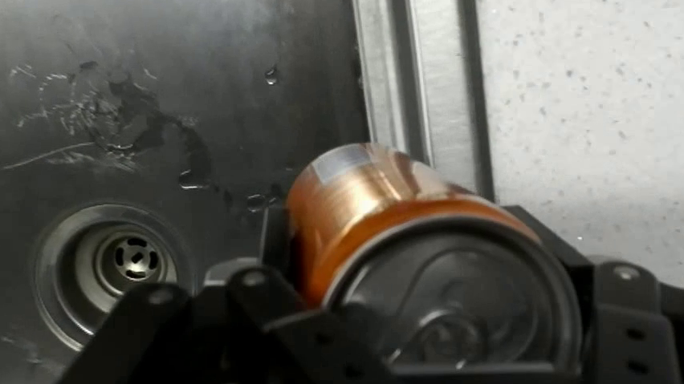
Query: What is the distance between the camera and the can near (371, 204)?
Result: 13.1 cm, roughly.
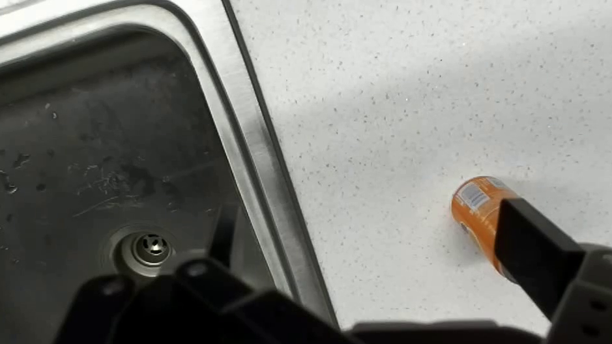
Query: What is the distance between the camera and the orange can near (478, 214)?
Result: 43.3 cm, roughly.
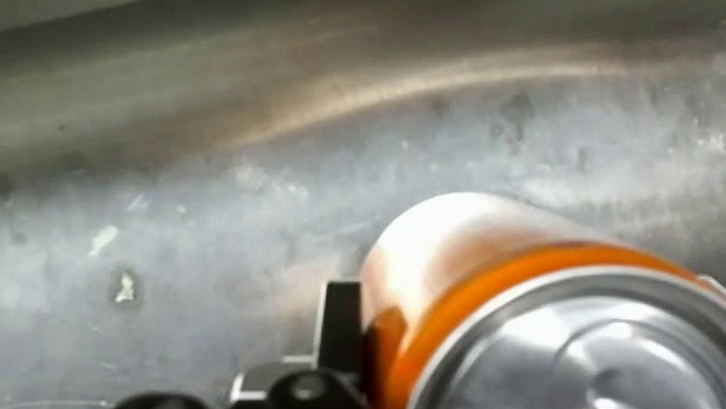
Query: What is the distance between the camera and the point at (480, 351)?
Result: 11.8 cm, roughly.
